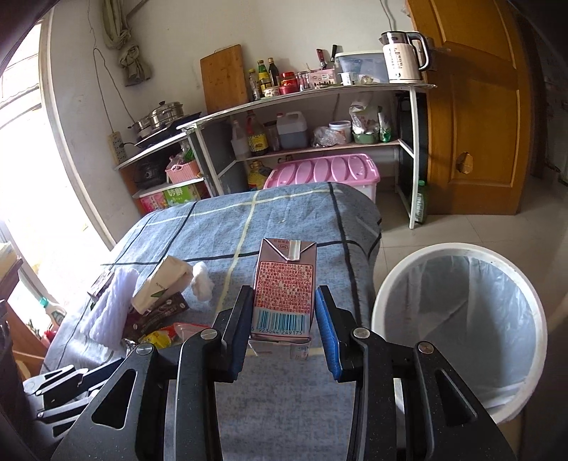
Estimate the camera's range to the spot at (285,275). about 12.6 centimeters
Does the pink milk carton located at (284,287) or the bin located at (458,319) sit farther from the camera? the bin
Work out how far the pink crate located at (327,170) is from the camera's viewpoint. about 99.1 centimeters
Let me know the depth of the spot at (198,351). about 6.6 centimeters
